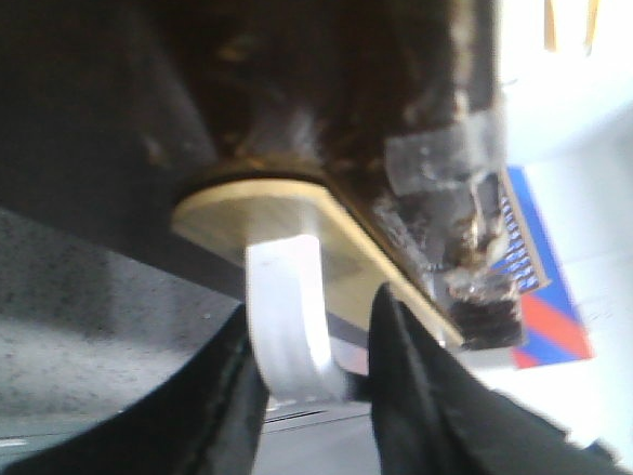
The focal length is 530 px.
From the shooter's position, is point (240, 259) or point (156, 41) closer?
point (156, 41)

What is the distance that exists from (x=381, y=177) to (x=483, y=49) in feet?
0.100

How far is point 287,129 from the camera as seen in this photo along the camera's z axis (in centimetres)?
7.4

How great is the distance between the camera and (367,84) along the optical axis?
2.61 inches

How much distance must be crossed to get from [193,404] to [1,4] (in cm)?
5.3

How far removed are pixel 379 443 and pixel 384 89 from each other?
0.070 m

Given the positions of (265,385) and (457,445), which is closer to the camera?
(457,445)

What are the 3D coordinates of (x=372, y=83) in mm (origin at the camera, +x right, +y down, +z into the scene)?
(7, -19, 66)

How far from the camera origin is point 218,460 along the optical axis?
0.071 meters

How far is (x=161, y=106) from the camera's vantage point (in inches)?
2.72

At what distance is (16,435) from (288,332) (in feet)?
0.532

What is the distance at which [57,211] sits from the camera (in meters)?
0.096

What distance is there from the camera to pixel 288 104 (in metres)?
0.069

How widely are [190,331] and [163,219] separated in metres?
0.231

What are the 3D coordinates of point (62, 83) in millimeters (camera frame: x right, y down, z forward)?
(-31, -19, 65)

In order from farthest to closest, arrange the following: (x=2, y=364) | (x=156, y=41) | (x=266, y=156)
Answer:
(x=2, y=364)
(x=266, y=156)
(x=156, y=41)

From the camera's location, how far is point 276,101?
0.225 feet

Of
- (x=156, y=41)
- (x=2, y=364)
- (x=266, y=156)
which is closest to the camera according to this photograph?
(x=156, y=41)

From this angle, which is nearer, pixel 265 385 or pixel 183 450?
pixel 183 450

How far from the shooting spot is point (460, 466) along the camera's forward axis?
0.066m

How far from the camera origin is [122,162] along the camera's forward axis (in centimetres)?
8.2

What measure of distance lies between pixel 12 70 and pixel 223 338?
5.2 centimetres

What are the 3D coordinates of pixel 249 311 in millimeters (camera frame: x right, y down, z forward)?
(-12, 13, 95)
